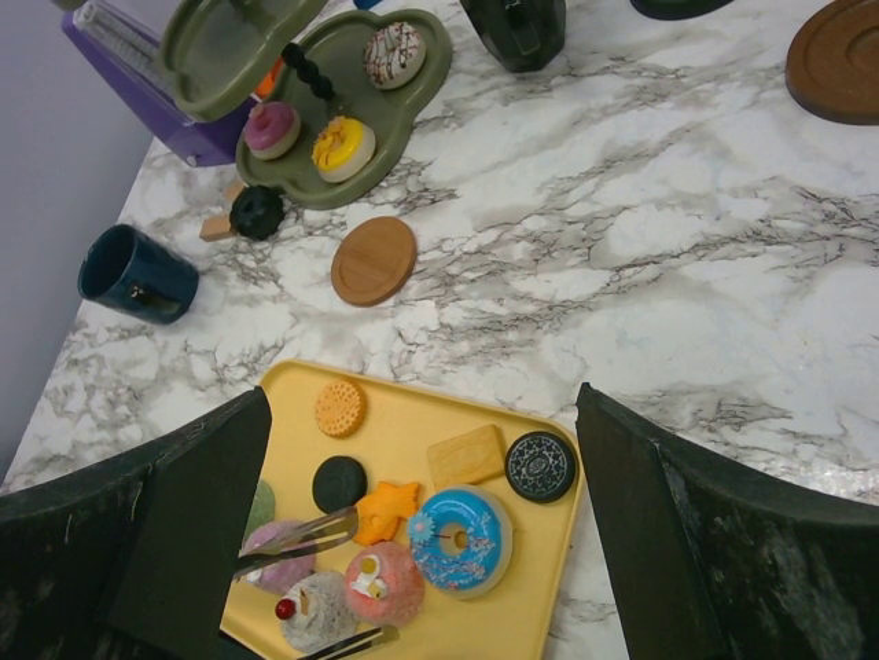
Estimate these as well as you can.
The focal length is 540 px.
Fingertips: closer than 50 centimetres to the flat yellow plastic tray at (x=412, y=413)? Write 1 for yes and 0 for no.

1

Fingertips: closer than 16 centimetres to the blue-iced doughnut at (x=458, y=541)? Write 1 for yes and 0 for no.

0

